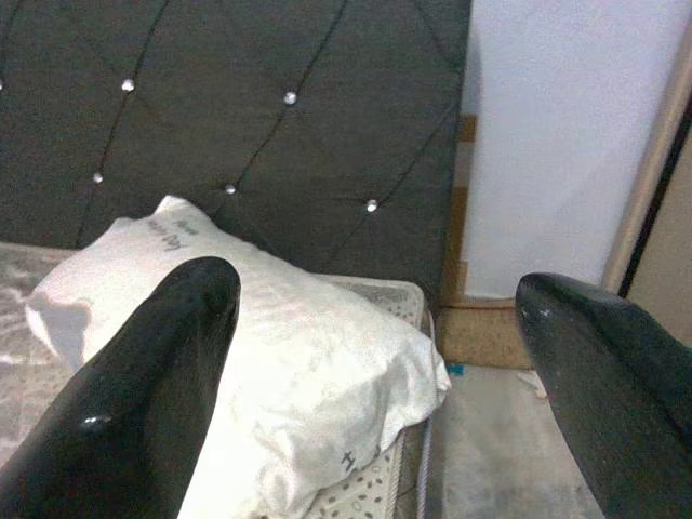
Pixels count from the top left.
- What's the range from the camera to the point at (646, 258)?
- 1031 millimetres.
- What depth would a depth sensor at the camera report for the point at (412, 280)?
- 833 millimetres.
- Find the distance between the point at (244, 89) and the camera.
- 714 millimetres.
